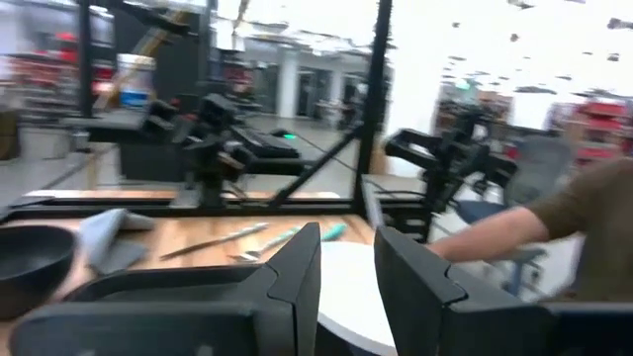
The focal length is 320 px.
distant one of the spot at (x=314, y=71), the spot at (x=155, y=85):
the spot at (x=314, y=71)
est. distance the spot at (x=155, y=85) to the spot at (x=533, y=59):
4.25 metres
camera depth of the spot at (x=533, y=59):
3.81 metres
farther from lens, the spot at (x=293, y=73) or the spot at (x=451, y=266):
the spot at (x=293, y=73)
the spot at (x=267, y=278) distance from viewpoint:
0.07 metres
